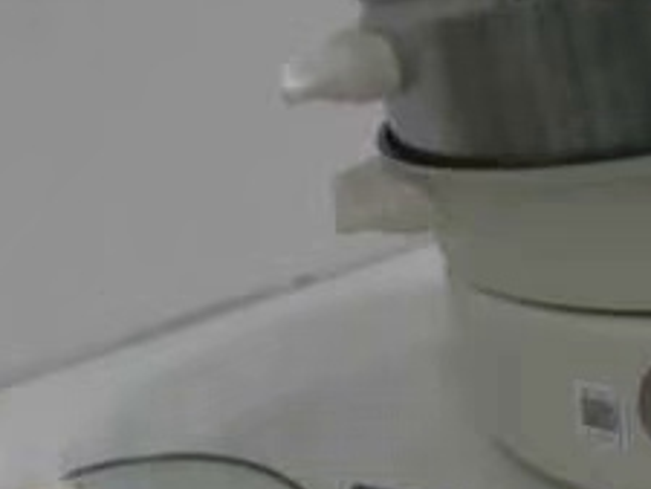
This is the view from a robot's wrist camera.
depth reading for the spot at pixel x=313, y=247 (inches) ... 29.5
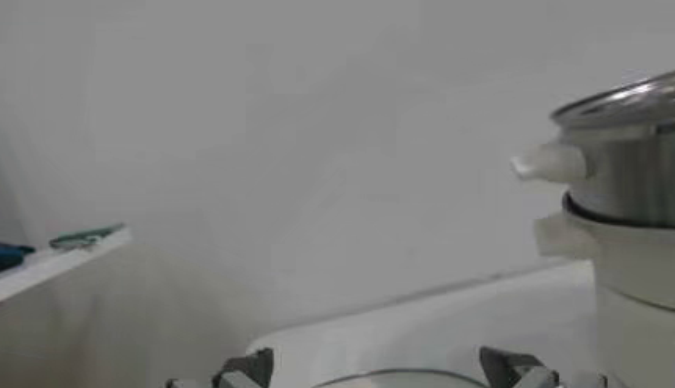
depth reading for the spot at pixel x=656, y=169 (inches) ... 11.6
